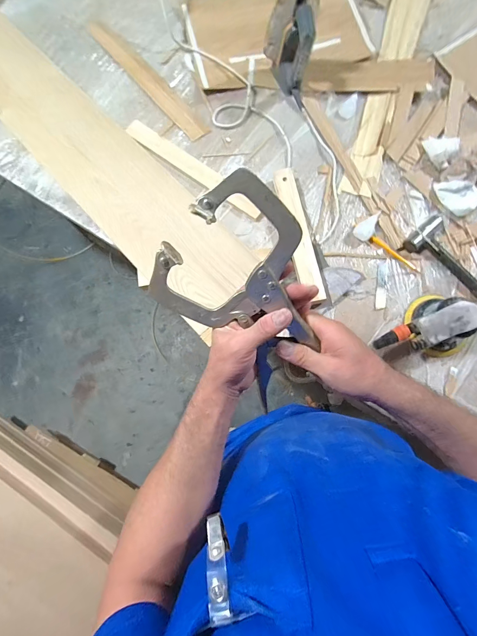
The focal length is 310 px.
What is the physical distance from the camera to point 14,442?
1104 millimetres

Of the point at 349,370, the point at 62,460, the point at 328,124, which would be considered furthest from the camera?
the point at 62,460

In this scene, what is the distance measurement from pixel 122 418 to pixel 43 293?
2.282 ft

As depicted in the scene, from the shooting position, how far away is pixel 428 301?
22.30 inches

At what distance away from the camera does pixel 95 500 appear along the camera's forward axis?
1081 mm

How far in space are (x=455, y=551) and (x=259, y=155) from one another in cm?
72.2

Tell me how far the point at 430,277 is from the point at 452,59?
636 mm

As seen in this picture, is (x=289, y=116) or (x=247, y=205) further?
(x=289, y=116)

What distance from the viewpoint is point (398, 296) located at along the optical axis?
23.60 inches

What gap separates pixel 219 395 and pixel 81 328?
1.26 metres

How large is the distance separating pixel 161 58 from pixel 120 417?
1252 millimetres

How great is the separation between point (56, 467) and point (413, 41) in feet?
5.54

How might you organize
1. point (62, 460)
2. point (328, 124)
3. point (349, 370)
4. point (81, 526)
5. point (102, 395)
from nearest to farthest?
point (349, 370) < point (328, 124) < point (81, 526) < point (62, 460) < point (102, 395)

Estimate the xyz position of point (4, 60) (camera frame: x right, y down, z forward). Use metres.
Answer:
(-0.542, -0.596, 0.710)

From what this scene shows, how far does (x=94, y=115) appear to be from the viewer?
0.67 metres

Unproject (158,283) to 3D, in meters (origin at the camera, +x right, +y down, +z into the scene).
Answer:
(-0.084, -0.036, 0.318)

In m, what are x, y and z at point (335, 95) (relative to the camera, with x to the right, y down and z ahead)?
(0.230, -0.528, 0.726)

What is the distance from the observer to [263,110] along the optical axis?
719 mm

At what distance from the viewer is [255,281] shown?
12.54 inches

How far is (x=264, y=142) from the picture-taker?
698 mm

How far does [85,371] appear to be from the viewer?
4.498ft

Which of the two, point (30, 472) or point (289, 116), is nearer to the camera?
point (289, 116)

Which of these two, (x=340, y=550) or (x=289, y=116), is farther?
(x=289, y=116)
